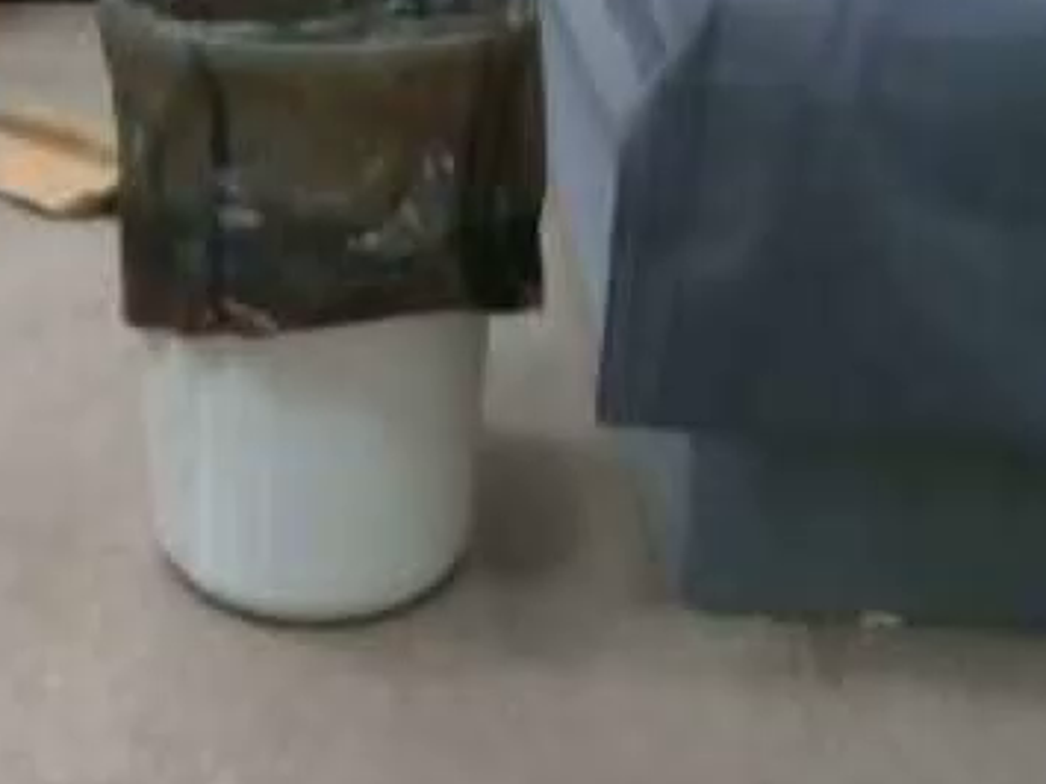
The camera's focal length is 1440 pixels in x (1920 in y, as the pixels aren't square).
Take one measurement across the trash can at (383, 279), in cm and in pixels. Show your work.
Actual span: about 22.9 cm
Opposite edges: (125, 299), (539, 267)
Span in pixels = sqrt((539 - 125)^2 + (299 - 267)^2) = 415 px
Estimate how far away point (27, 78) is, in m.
1.78
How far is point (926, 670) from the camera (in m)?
0.80
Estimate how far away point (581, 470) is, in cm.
97.9
